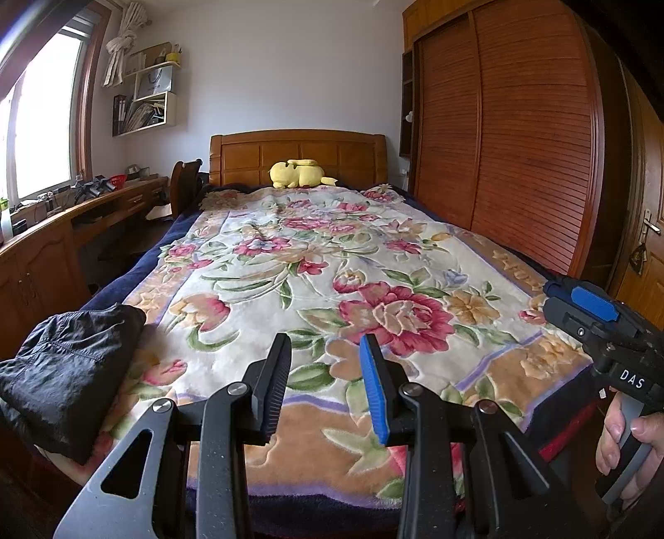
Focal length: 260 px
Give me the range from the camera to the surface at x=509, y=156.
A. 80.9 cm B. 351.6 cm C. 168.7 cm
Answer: A.
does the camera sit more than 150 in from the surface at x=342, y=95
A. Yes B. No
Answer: B.
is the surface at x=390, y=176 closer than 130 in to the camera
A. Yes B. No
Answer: A.
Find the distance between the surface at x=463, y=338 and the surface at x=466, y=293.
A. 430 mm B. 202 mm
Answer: B.
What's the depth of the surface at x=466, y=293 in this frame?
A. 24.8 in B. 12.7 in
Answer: A.
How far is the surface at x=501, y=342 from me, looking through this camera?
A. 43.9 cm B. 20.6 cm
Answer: A.
